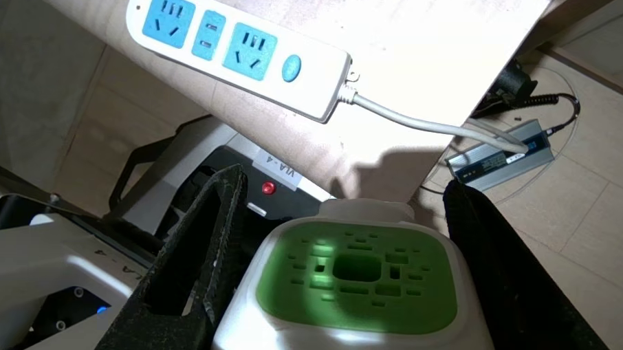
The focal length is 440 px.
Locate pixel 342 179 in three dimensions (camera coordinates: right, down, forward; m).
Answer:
(0.027, 0.004, 0.377)

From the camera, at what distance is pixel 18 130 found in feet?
4.405

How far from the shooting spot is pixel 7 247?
32.9 cm

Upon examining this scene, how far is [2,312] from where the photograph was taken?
0.318 meters

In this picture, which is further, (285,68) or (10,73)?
(10,73)

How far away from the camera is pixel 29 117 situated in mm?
1328

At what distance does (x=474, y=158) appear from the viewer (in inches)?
41.89

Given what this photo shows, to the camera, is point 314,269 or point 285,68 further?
point 285,68

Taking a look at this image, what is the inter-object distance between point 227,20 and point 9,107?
51.60 inches

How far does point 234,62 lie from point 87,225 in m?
0.236

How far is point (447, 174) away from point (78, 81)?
1052 millimetres

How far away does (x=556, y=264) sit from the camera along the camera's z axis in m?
1.109

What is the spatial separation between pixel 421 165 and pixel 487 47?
10.4 cm

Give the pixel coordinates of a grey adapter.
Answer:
(502, 155)

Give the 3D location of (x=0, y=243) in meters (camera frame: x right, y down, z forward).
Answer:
(-0.236, 0.052, 0.330)

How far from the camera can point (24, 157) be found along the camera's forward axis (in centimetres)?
135.3

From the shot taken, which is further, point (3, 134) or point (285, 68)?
point (3, 134)

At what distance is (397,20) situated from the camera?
1.203 feet
